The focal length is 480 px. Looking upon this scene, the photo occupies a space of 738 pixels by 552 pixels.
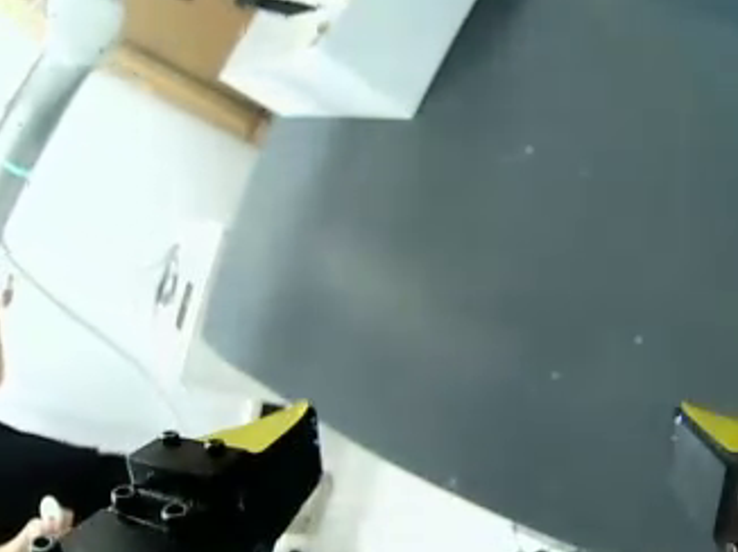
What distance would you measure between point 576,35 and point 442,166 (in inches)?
7.18

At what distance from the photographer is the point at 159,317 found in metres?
1.486

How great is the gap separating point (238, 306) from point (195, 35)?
1.078 m

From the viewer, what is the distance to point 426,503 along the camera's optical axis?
124.0 cm

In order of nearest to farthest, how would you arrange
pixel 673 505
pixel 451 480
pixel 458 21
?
1. pixel 673 505
2. pixel 451 480
3. pixel 458 21

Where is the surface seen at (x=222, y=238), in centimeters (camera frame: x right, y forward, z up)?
(-39.7, 125.0, 9.3)

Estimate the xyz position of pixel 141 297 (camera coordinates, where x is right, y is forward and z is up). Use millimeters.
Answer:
(-800, 1534, -82)

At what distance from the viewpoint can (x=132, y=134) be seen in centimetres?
139.4

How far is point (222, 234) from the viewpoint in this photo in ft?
4.146

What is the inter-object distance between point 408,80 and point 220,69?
113.7 cm

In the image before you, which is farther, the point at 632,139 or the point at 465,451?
the point at 465,451

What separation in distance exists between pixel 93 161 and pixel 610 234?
1.542 metres

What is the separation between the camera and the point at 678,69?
28.6 cm

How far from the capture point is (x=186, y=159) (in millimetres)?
1515

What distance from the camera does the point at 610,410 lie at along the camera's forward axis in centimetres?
26.6

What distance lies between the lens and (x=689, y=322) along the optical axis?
0.241 meters

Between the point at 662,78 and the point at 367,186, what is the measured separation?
33.3 cm

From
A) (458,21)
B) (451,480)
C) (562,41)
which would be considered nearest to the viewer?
(451,480)

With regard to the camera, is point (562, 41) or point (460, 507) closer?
point (562, 41)

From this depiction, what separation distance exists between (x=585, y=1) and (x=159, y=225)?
4.825 ft

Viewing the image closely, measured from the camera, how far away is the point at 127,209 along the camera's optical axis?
1.450 m

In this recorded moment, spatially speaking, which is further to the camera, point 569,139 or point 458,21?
point 458,21

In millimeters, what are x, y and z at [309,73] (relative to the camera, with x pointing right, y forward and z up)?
(-78, 513, 226)
